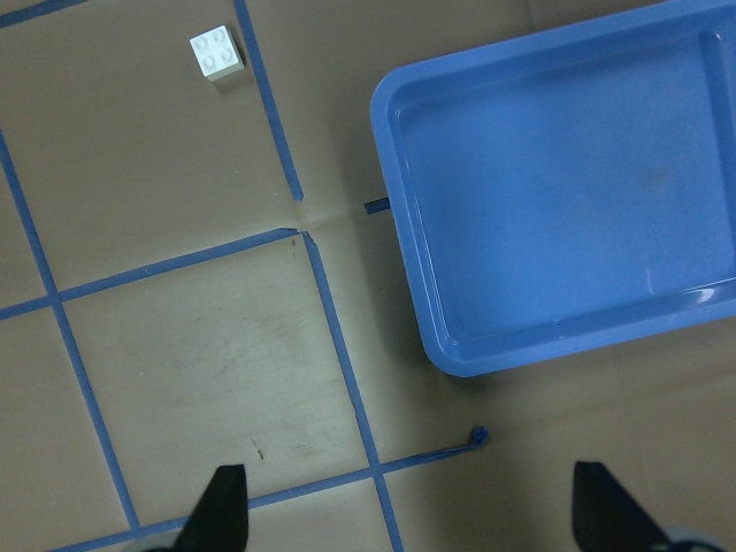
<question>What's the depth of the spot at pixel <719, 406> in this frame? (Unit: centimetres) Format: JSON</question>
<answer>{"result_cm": 49.8}</answer>
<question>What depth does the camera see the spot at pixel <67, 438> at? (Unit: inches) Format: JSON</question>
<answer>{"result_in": 19.8}</answer>
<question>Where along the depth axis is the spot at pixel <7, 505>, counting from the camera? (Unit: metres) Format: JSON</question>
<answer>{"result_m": 0.510}</answer>
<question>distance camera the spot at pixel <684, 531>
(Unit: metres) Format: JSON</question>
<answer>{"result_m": 0.513}</answer>
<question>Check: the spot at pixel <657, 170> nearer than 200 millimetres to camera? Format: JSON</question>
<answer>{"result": false}</answer>
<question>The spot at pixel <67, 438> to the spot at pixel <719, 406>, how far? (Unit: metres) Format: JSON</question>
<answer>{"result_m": 0.614}</answer>
